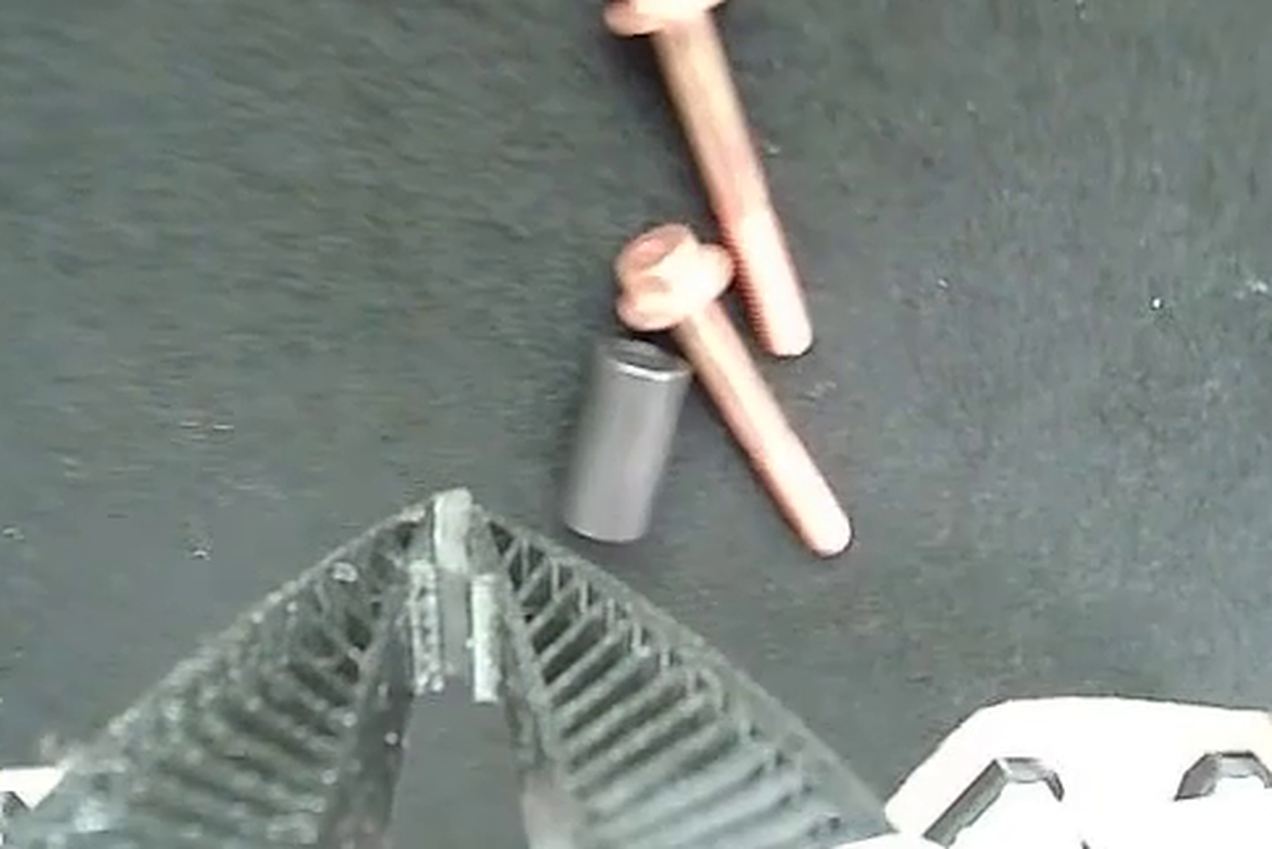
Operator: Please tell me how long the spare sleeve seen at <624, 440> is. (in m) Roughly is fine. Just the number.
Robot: 0.04
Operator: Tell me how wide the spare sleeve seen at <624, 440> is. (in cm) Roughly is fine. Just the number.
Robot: 2
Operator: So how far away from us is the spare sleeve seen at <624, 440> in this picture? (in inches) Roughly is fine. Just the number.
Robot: 8
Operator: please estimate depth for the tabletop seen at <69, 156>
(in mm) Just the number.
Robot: 190
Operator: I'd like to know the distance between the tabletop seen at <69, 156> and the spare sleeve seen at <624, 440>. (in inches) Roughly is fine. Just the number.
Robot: 4
